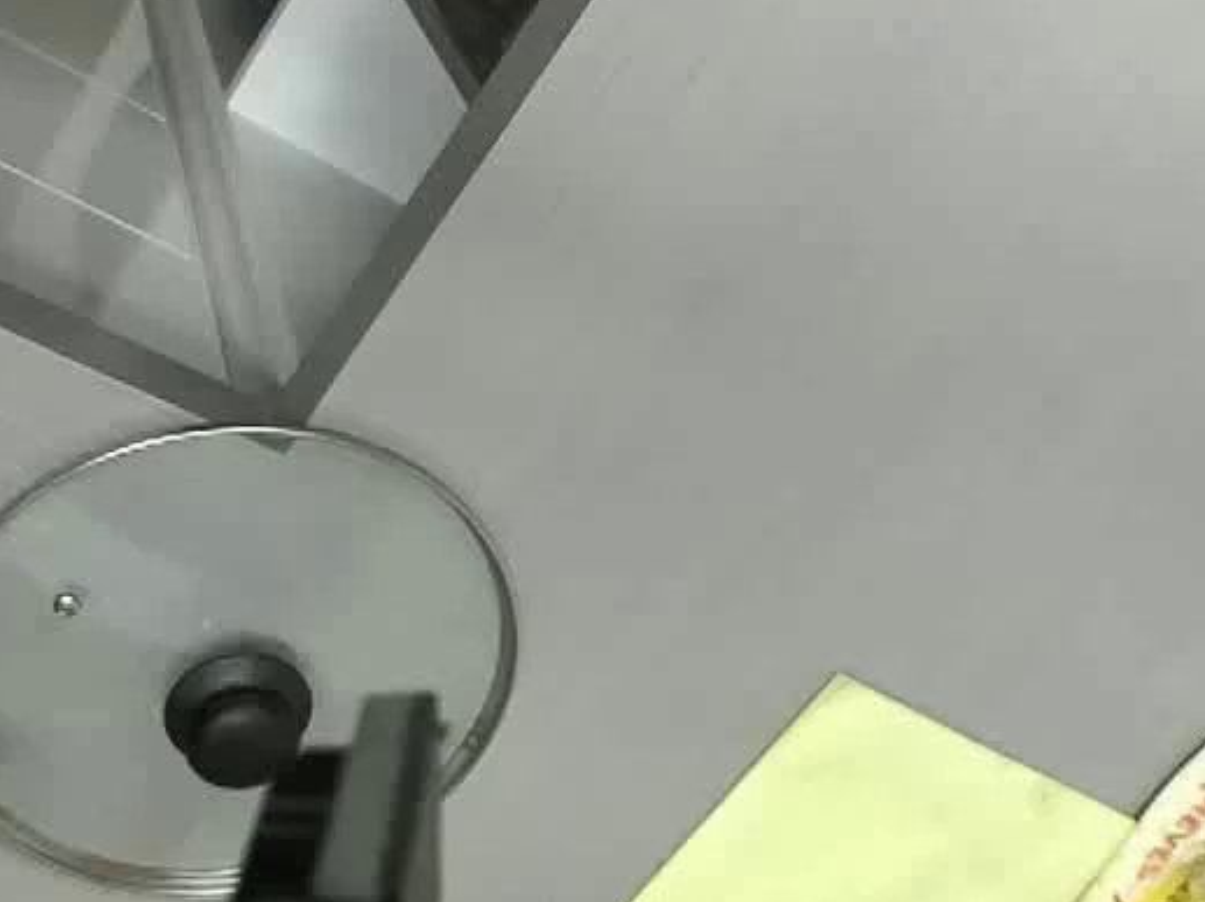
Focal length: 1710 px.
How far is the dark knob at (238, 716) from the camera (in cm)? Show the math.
Actual span ≈ 5.7 cm
Edge pixels: (191, 764), (290, 665)
Span in the image = √((290 - 191)² + (764 - 665)²) = 140 px
Depth = focal length × actual span / span in the image = 1710 × 5.7 / 140 = 69.6 cm
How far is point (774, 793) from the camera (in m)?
0.856
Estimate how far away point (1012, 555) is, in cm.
80.1
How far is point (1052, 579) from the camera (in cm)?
81.8
